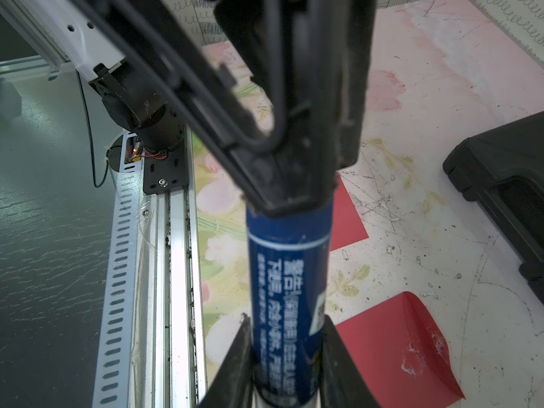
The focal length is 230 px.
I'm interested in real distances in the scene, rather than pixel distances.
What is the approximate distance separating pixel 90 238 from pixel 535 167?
619 mm

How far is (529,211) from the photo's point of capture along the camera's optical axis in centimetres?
28.0

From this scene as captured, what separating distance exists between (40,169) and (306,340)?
557mm

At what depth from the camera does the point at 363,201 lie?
0.345 meters

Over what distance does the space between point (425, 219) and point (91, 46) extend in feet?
1.550

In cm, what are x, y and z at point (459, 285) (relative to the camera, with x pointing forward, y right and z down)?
(28.6, 24.4, 9.8)

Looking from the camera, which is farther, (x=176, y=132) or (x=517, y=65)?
(x=517, y=65)

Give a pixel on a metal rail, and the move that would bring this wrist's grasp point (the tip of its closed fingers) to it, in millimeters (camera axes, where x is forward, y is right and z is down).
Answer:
(172, 265), offset (239, -147, 33)

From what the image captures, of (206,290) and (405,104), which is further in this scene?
(405,104)

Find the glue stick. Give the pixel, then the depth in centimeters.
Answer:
[289, 268], 6.0 centimeters

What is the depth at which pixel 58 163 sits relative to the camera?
1.396 ft

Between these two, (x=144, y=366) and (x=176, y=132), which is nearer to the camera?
(x=144, y=366)

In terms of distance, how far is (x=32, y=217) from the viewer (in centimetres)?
38.2

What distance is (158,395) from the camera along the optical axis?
273 mm

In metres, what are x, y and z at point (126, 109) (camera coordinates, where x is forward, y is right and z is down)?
(0.316, -0.194, -0.118)

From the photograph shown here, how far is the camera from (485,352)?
25.6 centimetres

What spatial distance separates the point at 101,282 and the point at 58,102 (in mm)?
400

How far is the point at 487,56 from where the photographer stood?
0.449m

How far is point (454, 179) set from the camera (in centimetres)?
32.9
